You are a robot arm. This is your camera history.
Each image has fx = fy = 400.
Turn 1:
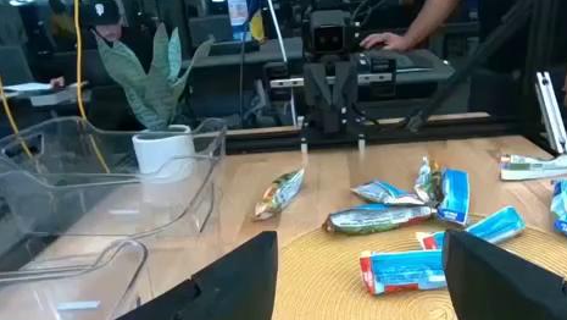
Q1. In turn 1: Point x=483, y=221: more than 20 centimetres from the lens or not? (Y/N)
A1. Y

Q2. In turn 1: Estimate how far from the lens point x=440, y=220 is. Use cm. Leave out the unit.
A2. 45.1

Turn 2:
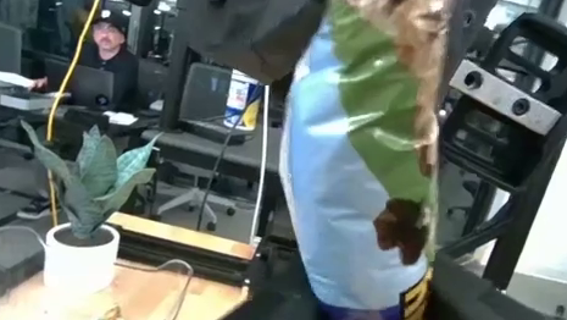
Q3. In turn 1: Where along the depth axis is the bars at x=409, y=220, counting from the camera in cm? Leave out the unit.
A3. 43.9

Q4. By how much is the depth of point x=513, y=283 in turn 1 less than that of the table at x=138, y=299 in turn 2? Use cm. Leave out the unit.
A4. 53.3

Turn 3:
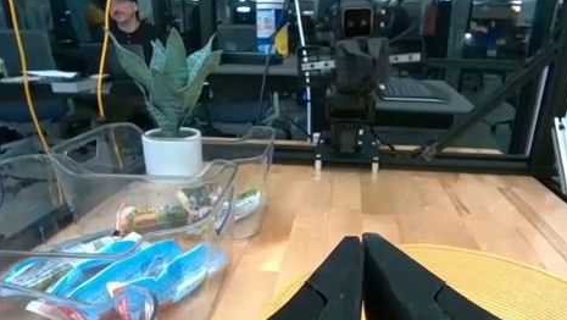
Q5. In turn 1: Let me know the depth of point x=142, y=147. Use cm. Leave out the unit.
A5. 65.2

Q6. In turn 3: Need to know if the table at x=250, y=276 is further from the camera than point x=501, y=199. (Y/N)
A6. N

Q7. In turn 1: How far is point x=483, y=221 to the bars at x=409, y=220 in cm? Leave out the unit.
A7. 7.9

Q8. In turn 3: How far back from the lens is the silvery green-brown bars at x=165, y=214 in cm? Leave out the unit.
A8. 50.1

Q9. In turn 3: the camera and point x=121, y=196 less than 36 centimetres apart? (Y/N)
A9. N

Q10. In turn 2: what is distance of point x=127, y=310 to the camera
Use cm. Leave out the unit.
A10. 56.9

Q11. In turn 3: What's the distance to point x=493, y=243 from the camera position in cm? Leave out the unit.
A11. 47.2

